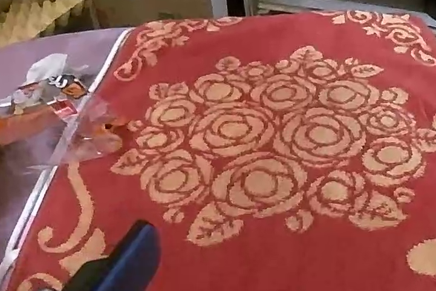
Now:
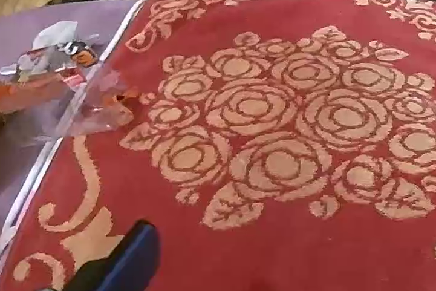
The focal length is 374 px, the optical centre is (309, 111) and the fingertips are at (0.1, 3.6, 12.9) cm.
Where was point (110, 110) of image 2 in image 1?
[100, 138]
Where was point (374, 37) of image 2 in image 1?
[350, 55]
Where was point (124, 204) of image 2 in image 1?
[116, 225]
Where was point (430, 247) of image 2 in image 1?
[402, 254]
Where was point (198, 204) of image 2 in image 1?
[183, 223]
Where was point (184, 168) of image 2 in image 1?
[170, 190]
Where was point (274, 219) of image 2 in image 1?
[253, 234]
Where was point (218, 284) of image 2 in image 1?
out of view
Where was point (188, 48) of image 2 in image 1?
[173, 75]
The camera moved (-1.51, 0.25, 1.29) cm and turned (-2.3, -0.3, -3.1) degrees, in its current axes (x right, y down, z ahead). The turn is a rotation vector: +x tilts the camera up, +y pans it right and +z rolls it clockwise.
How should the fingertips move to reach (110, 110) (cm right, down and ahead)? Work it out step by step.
Match in image 1: (100, 138)
Lens distortion: too large to triangulate
Estimated depth ≈ 24.6 cm
Right of the camera ≈ -14.6 cm
Down from the camera ≈ -0.1 cm
Offset = (right, down, depth) - fingertips = (-14.6, -0.1, 24.6) - (0.1, 3.6, 12.9) = (-14.7, -3.7, 11.7) cm
Between the fingers? no
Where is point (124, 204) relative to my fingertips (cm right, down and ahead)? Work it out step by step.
Match in image 1: (116, 225)
Lens distortion: too large to triangulate
Estimated depth ≈ 19.1 cm
Right of the camera ≈ -10.7 cm
Down from the camera ≈ 5.3 cm
Offset = (right, down, depth) - fingertips = (-10.7, 5.3, 19.1) - (0.1, 3.6, 12.9) = (-10.8, 1.7, 6.2) cm
Between the fingers? no
